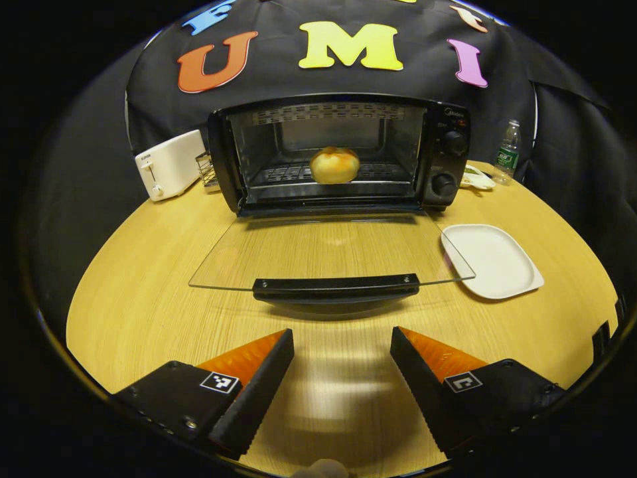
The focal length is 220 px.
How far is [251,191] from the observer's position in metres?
0.295

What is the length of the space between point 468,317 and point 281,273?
0.659 ft

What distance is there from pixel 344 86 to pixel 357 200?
48.2 centimetres

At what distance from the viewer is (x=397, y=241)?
0.241m

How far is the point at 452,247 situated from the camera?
217 millimetres

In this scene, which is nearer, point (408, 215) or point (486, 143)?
point (408, 215)

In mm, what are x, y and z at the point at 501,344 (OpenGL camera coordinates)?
(167, -114, -117)

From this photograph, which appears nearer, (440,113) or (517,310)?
(517,310)

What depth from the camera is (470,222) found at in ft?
0.836

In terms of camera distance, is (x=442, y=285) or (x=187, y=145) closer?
(x=442, y=285)

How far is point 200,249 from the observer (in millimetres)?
272

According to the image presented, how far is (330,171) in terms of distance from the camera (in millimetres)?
238

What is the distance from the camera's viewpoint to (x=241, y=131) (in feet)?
0.790

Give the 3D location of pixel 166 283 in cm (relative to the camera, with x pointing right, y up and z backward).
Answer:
(-20.9, -6.5, -22.7)

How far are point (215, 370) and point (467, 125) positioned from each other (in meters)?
0.341

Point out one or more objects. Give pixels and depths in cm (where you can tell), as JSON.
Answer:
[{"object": "empty white plate", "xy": [492, 260], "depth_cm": 19.3}, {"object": "small dish", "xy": [476, 178], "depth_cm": 34.3}, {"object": "black electric oven", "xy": [439, 159], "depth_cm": 21.0}, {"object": "water bottle", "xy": [507, 151]}, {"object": "white toaster", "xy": [168, 164]}]

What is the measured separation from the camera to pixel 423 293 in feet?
0.599

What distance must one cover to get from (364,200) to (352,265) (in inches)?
4.06
